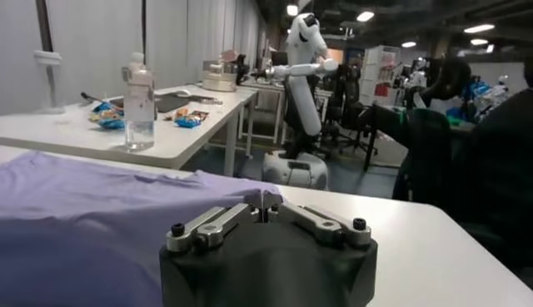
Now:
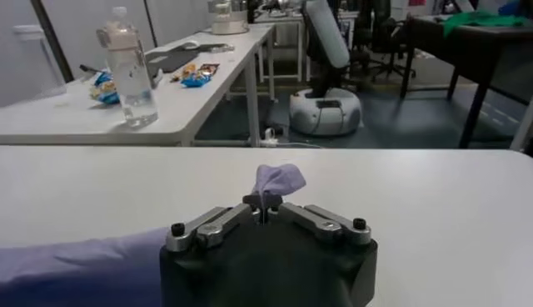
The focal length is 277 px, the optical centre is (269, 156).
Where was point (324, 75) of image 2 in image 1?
[297, 140]
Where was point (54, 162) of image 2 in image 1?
[58, 165]
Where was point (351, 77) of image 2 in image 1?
[322, 146]
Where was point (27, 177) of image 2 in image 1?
[34, 173]
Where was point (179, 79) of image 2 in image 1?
[172, 119]
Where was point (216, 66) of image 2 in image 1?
[206, 114]
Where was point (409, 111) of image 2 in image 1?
[370, 183]
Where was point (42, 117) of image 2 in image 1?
[42, 129]
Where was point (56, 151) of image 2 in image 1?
[59, 157]
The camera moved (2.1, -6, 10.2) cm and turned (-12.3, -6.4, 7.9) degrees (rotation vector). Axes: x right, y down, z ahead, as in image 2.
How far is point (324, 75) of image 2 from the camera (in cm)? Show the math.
Same point in image 1: (297, 140)
Lens distortion: small
With the camera's turn undone = (297, 140) rotated by (12.3, 6.4, -7.9) degrees = (324, 72)
Disparity in y = 72 - 75 = -3 px, too small to triangulate
Depth ~ 224.3 cm
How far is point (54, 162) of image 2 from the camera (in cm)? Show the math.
Same point in image 1: (58, 165)
Lens distortion: small
With the camera's turn undone = (58, 165) rotated by (12.3, 6.4, -7.9) degrees = (101, 132)
Disparity in x = 101 - 54 = 47 px
Pixels from centre = 101 - 269 = -168 px
Depth = (focal length * move right - pixels from centre * move ahead) / disparity = (277 * 2.1 - (-168) * 10.2) / 47 = (581.7 - (-1713.6)) / 47 = 2295.3 / 47 = 48.8 cm
